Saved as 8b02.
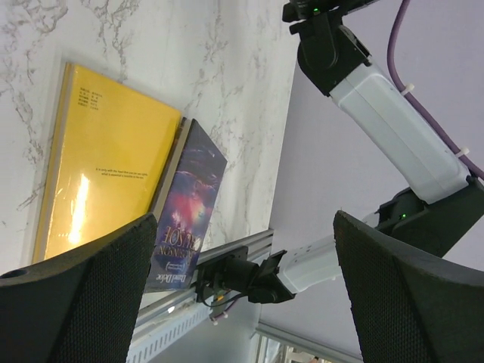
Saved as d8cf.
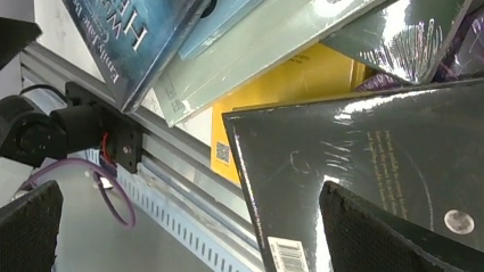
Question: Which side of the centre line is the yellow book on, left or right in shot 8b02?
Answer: left

